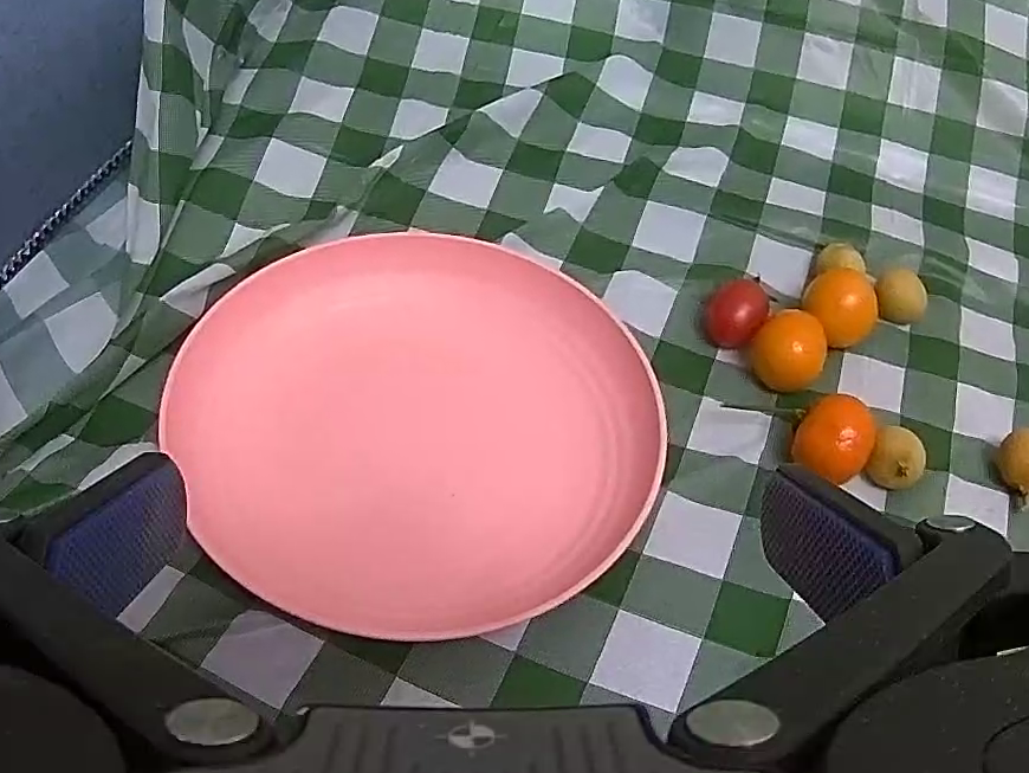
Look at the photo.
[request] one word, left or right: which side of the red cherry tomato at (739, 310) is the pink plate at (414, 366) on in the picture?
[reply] Left.
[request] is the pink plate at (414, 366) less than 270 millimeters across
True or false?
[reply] True.
